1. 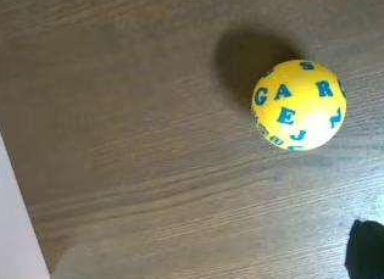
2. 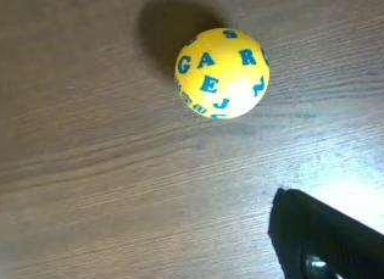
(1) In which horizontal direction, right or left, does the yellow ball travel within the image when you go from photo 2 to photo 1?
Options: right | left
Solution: right
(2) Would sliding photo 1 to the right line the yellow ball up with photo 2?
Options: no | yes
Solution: no
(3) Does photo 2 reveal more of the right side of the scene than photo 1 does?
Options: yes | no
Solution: yes
